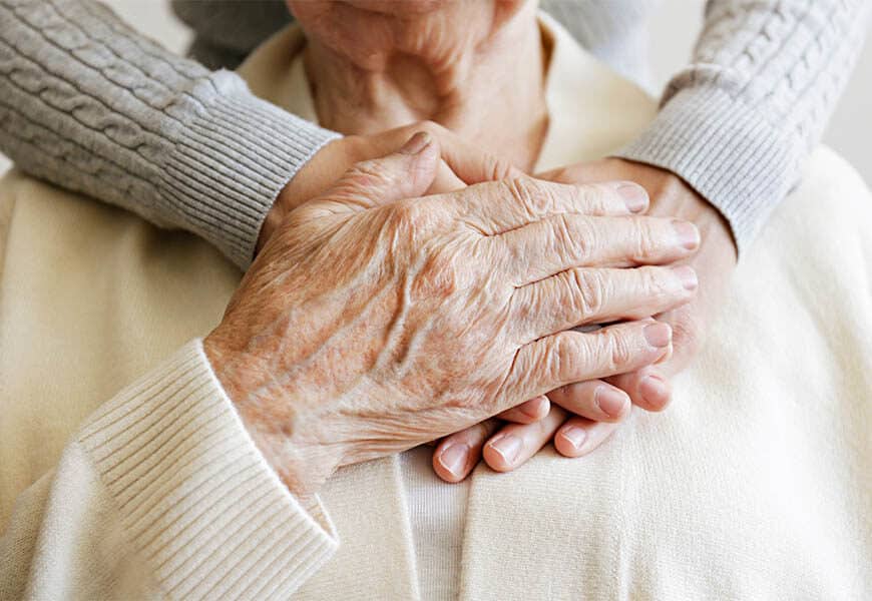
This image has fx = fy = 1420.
- sensor-to-ribbed sleeve cuff near 236,163 distance: 565 millimetres
